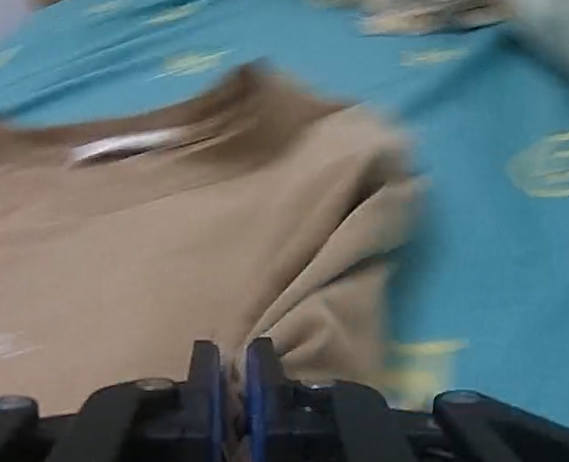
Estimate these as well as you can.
Question: Between the point at [496, 86] and the point at [18, 168], which is further from where the shot was taken?
Answer: point at [496, 86]

Question: Between the point at [21, 184] and the point at [430, 294], which is further from where the shot was taken?
Answer: point at [21, 184]

Question: Between the point at [214, 1] and the point at [138, 137], which is further from where the shot was taken?
Answer: point at [214, 1]

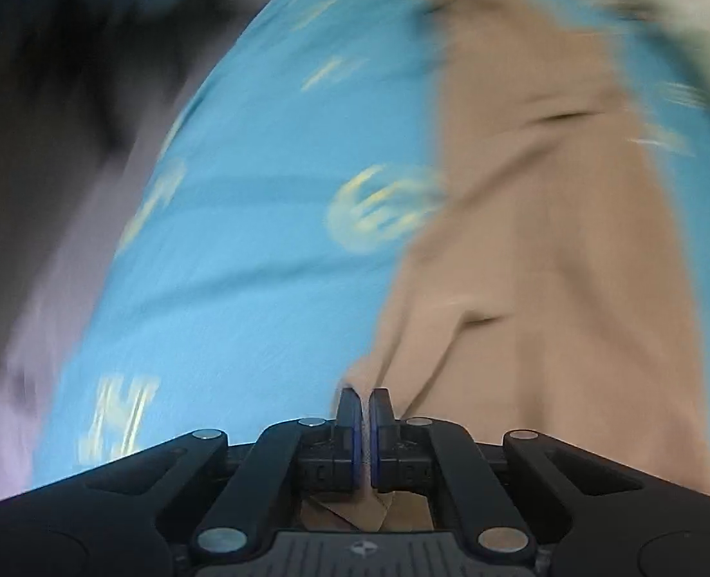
Question: Between the point at [465, 96] and the point at [445, 366], which is further from where the shot was taken?
Answer: point at [465, 96]

Question: Between the point at [37, 71] and the point at [132, 256], which is further from where the shot was taken?
Answer: point at [37, 71]

